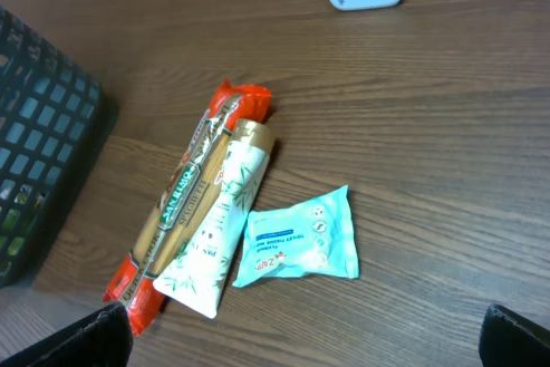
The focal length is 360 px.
[INFO] the teal pouch at (298, 244) lateral offset from the gripper axis: Left: 0.6 centimeters.
[INFO] remaining stroke from fingertips to the teal pouch at (298, 244): 21.6 centimeters.
